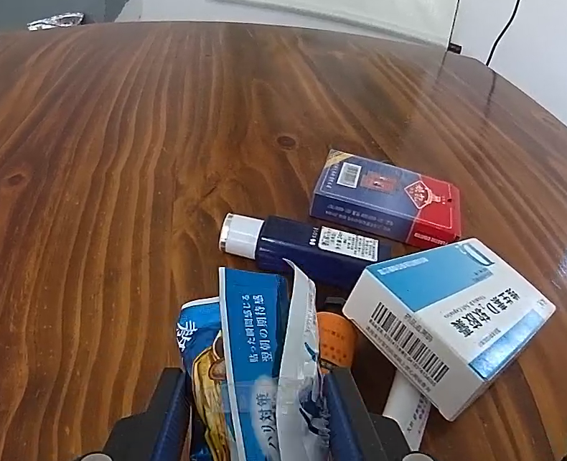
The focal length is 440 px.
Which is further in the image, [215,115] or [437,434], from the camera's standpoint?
[215,115]

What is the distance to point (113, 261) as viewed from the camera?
214 millimetres

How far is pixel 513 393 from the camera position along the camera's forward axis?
0.600 ft

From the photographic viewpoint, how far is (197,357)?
0.112 metres

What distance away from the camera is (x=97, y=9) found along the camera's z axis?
1.197m

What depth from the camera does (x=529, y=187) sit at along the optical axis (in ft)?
1.159

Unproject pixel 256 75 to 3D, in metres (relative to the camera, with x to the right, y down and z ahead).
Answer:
(-0.027, -0.167, 0.455)

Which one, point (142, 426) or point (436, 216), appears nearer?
point (142, 426)

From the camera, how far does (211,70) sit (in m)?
0.455

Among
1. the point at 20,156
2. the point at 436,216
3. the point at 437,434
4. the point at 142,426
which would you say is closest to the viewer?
the point at 142,426

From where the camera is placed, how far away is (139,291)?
0.201 meters

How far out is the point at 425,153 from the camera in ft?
1.193

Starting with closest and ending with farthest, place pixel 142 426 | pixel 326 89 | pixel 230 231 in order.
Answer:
1. pixel 142 426
2. pixel 230 231
3. pixel 326 89

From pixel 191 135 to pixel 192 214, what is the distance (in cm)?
10.1

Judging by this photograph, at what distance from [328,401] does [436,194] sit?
0.648ft

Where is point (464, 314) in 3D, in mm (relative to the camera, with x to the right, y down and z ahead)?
(71, 31, 161)

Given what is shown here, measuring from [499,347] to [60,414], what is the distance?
172 mm

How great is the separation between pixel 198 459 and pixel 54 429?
0.081 m

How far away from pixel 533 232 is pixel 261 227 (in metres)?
0.215

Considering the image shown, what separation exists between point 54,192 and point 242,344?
0.204m

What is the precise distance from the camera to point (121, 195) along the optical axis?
0.259 m

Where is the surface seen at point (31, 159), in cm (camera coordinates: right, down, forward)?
(-18.1, -5.5, 28.2)

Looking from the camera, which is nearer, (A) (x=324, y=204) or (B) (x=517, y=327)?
(B) (x=517, y=327)
